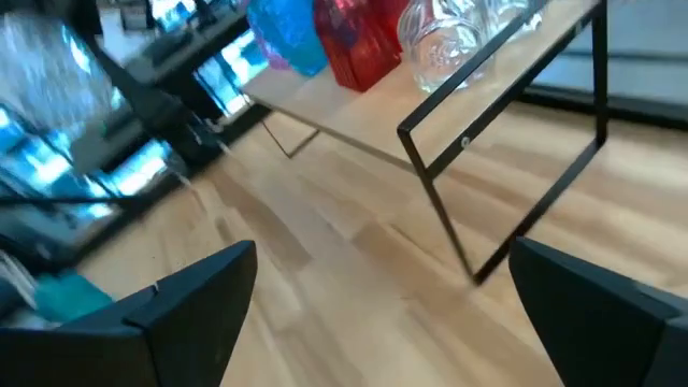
wrist view, how much up or down to line the jaws with the red vase located at (361, 52)?
Answer:
6.6 cm up
Give the horizontal offset in the image from the fingertips to the red vase located at (361, 52).
Answer:
0.1 cm to the left
How far should the end effector advance along its axis to be level with the red vase located at (361, 52)?
Answer:
24.2 cm
